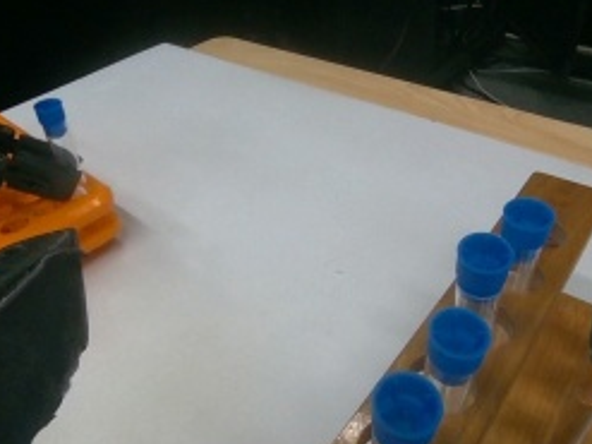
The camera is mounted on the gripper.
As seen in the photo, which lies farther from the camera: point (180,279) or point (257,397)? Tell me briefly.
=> Point (180,279), by depth.
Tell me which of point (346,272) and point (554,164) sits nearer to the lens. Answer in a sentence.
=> That's point (346,272).
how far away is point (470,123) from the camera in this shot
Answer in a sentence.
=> It's about 50.2 cm away.
